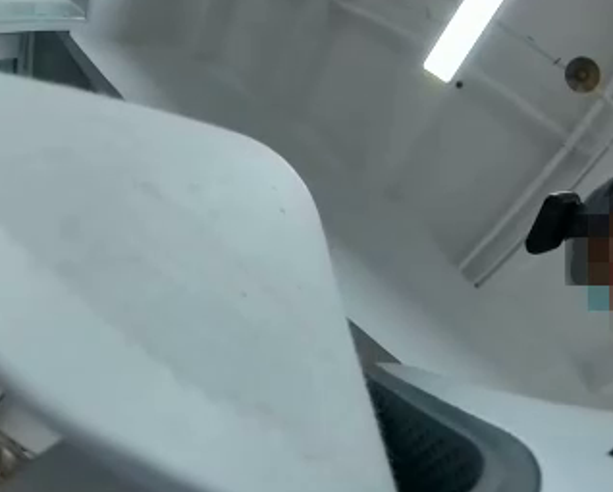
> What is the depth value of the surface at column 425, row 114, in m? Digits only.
2.13
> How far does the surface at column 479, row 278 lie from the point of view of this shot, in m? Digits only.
2.08
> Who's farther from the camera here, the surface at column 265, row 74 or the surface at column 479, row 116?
surface at column 265, row 74
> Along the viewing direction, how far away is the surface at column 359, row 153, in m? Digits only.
2.63
